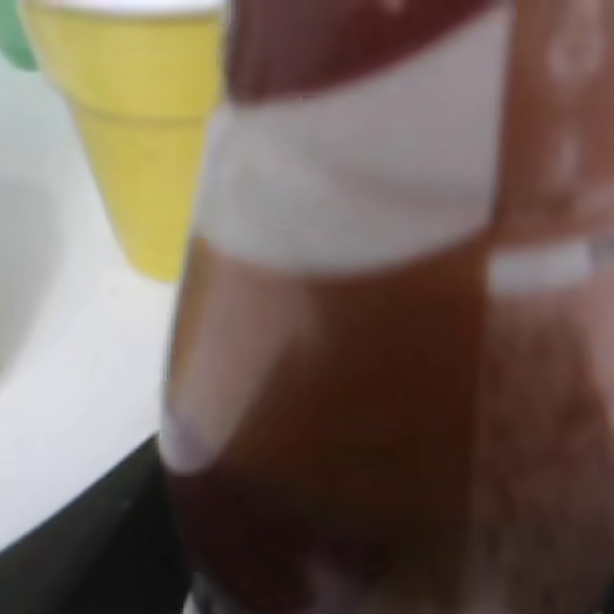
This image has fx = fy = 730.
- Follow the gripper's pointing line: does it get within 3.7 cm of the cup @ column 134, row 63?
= No
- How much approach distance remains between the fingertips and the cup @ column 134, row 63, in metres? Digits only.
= 0.06
